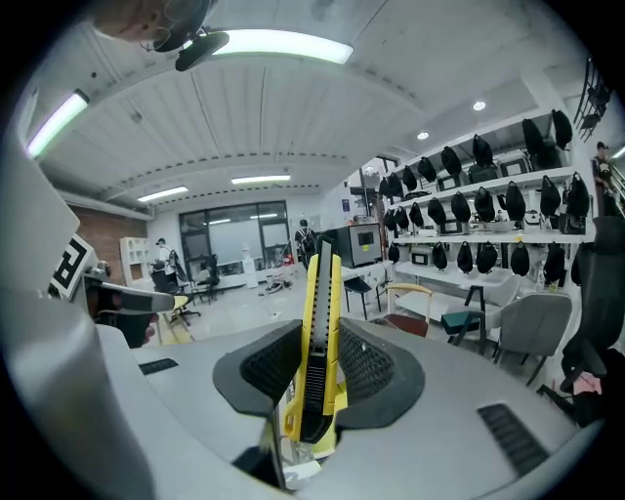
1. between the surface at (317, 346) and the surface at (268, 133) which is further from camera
The surface at (268, 133)
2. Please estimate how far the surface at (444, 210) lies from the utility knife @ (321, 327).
~1.7 metres
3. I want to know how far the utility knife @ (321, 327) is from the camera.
~0.1 metres
